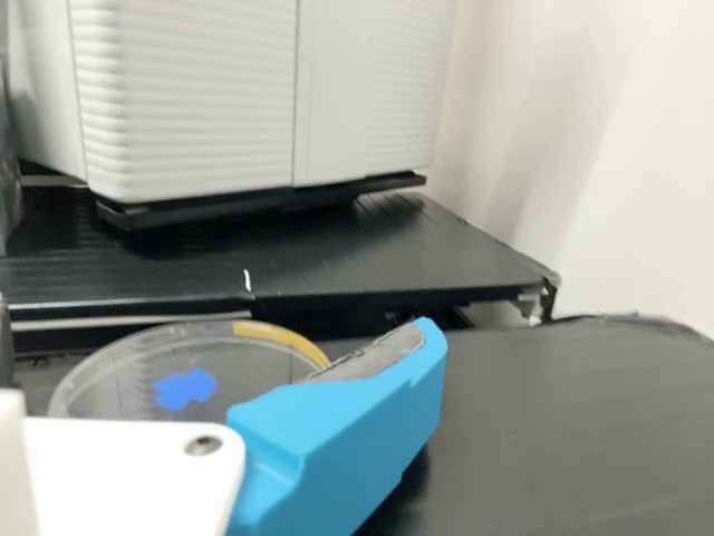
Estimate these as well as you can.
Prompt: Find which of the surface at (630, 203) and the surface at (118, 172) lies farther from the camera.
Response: the surface at (630, 203)

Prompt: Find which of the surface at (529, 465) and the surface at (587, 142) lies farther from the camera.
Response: the surface at (587, 142)

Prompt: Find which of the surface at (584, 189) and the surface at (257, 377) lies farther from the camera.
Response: the surface at (584, 189)

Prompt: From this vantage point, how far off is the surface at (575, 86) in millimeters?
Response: about 362 millimeters

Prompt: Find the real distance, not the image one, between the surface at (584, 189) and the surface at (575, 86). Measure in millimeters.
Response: about 76 millimeters

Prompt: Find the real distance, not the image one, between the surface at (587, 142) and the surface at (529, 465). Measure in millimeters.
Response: about 278 millimeters

